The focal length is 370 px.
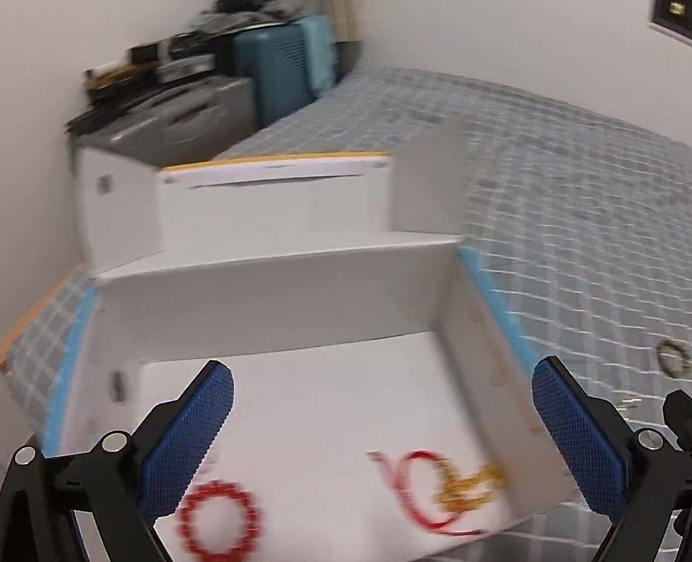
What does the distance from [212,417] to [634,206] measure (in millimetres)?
887

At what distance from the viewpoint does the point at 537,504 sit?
220 millimetres

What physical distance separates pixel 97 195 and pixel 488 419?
0.414 metres

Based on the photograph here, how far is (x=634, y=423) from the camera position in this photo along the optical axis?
0.286 m

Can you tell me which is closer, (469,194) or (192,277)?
(192,277)

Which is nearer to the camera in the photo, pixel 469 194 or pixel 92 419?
pixel 92 419

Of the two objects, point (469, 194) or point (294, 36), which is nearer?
point (469, 194)

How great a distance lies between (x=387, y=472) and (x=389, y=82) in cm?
109.5

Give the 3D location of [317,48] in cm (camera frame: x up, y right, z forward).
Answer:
(69.6, -10.2, 96.8)

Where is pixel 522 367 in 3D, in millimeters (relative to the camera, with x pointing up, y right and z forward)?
(-62, 122, 235)

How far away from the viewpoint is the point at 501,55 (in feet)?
3.107

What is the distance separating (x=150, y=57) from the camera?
677mm

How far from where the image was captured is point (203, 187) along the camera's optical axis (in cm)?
48.7

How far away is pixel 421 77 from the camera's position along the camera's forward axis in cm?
105.6

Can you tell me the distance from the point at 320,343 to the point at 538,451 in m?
0.232

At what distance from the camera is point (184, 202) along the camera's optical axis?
1.592 ft

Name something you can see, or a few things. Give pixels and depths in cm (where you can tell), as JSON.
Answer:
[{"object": "white box", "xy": [276, 284], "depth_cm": 31.4}, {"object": "red cord bracelet", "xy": [421, 490]}, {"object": "red bead bracelet", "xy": [219, 526]}]

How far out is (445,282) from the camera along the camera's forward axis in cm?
34.7
